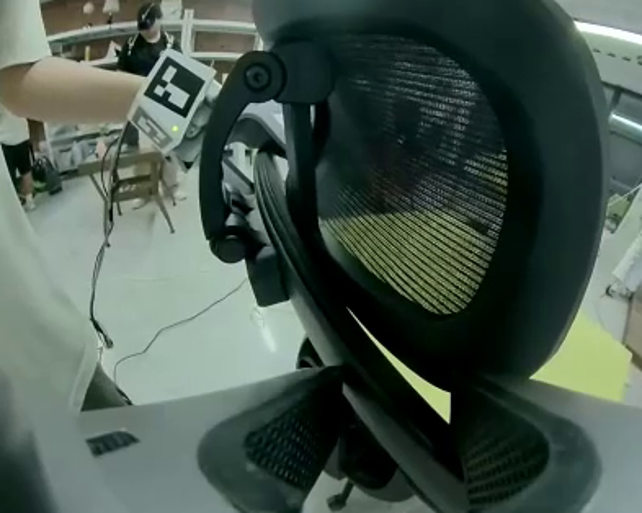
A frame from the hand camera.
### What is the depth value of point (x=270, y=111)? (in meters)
0.311 m

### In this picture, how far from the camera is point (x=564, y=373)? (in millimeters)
313 mm

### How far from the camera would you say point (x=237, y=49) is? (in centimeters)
326.9 cm

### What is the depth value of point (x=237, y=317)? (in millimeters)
1388 mm

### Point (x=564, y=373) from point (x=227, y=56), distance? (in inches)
174.9 in

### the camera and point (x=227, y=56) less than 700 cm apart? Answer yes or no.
Yes

